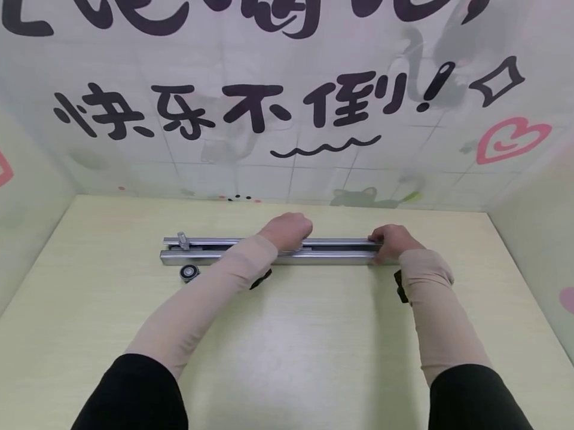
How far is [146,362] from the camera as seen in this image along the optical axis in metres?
0.258

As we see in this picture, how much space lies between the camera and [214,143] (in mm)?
524

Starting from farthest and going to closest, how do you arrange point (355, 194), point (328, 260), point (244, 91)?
1. point (355, 194)
2. point (328, 260)
3. point (244, 91)

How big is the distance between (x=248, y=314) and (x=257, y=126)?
1.199ft

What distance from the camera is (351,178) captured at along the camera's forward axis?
0.618 metres

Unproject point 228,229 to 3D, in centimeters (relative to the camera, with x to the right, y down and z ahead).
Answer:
(-12.8, 3.5, 61.2)

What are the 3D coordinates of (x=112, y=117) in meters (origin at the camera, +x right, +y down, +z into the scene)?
(-0.293, -0.180, 0.465)

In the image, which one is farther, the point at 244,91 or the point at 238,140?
the point at 238,140

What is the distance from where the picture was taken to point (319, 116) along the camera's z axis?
47.6 cm

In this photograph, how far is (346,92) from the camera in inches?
17.15

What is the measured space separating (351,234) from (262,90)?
49.6 centimetres

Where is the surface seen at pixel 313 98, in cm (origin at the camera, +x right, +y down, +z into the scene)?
(4.1, -20.1, 44.8)

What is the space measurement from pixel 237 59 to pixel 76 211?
20.83 inches

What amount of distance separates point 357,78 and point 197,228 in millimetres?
435

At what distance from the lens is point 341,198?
67.6cm

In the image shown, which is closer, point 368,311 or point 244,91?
point 244,91

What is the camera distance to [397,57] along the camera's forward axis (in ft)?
1.324

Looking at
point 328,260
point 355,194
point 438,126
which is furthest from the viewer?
point 355,194

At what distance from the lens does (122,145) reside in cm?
51.8

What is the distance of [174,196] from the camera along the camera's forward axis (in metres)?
0.667

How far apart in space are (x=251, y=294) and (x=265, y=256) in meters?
0.183

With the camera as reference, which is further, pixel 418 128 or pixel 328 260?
pixel 328 260

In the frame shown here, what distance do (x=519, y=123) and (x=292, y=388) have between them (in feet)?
2.027
